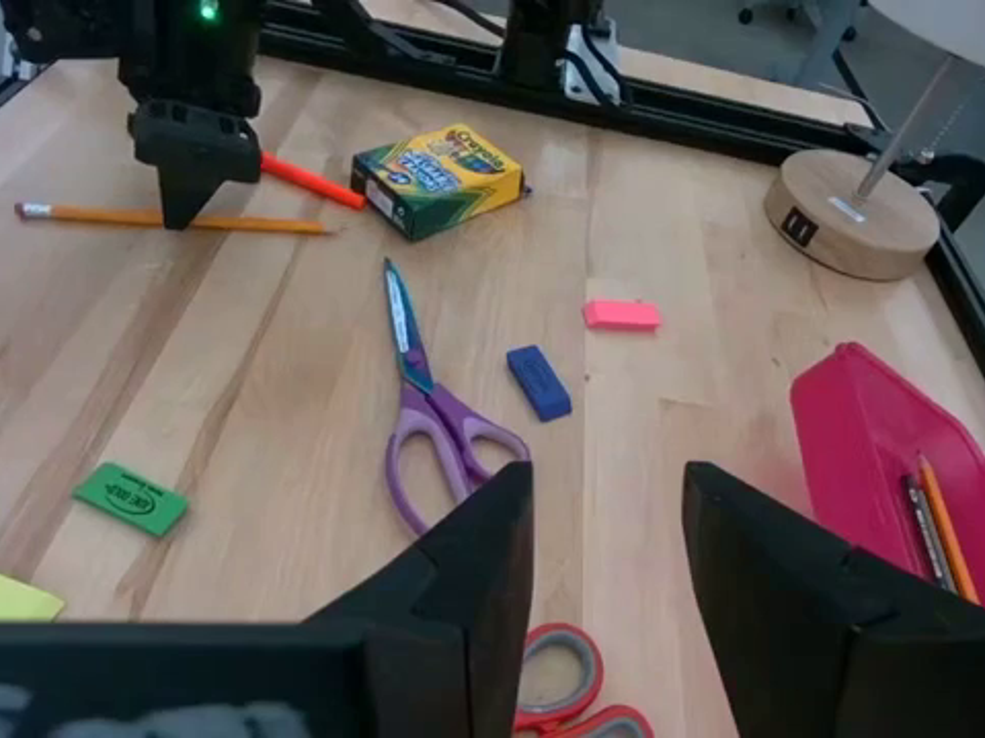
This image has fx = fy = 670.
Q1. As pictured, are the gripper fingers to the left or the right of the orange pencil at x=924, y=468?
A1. left

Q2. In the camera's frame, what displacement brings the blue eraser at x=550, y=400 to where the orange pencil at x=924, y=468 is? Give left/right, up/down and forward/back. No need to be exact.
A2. right 220 millimeters, down 40 millimeters, forward 11 millimeters

